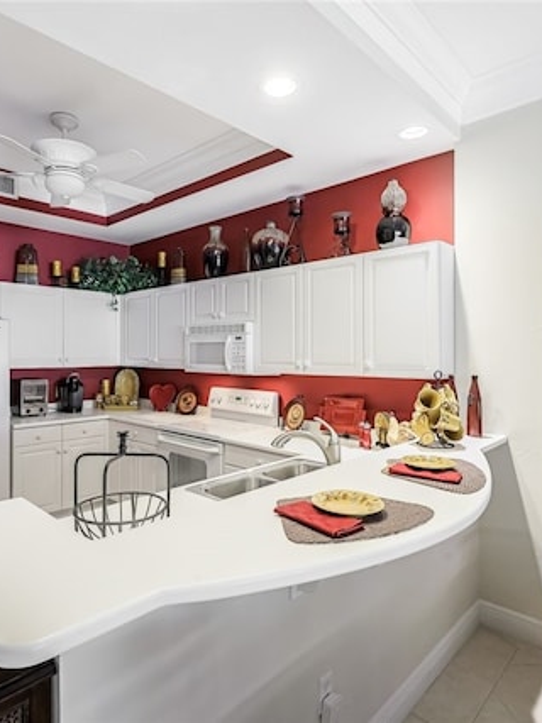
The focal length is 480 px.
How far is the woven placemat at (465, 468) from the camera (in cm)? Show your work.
Endpoints: (384, 472), (485, 474)
Actual size ~ 37.2 cm
Size in pixels = sqrt((485 - 384)**2 + (474 - 472)**2) = 101 px
Distance from the camera = focal length * actual size / size in pixels = 480 * 37.2 / 101 = 176.8 cm
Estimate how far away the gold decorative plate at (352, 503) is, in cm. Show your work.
Endpoints: (310, 498), (384, 508)
Actual size ~ 22.0 cm
Size in pixels = sqrt((384 - 310)**2 + (508 - 498)**2) = 75 px
Distance from the camera = focal length * actual size / size in pixels = 480 * 22.0 / 75 = 140.8 cm
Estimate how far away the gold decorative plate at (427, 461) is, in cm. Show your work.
Endpoints: (400, 461), (454, 464)
Actual size ~ 21.7 cm
Size in pixels = sqrt((454 - 400)**2 + (464 - 461)**2) = 54 px
Distance from the camera = focal length * actual size / size in pixels = 480 * 21.7 / 54 = 192.9 cm
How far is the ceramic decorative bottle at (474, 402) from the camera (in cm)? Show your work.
Endpoints: (474, 374), (474, 437)
Actual size ~ 34.1 cm
Size in pixels = 437 - 374 = 63 px
Distance from the camera = focal length * actual size / size in pixels = 480 * 34.1 / 63 = 259.8 cm
